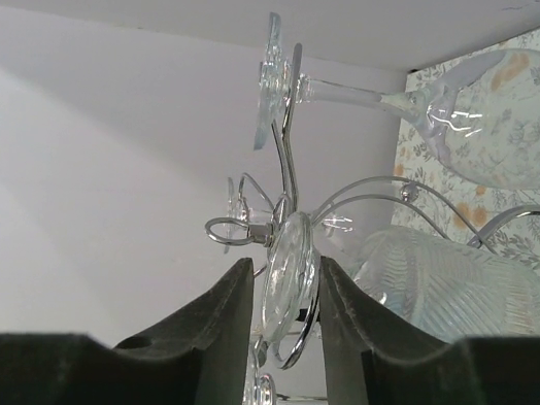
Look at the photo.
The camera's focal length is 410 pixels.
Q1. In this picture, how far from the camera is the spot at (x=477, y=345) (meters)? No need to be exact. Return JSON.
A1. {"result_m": 0.03}

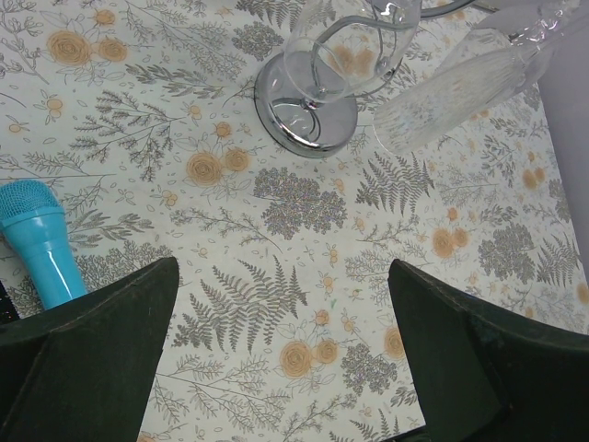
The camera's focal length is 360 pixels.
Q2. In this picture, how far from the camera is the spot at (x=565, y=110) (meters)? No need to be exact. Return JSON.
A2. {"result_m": 0.76}

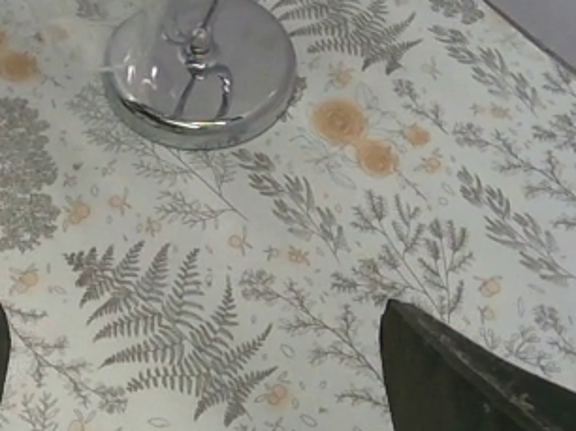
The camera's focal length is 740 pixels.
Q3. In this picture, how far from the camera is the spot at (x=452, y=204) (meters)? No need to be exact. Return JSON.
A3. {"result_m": 0.54}

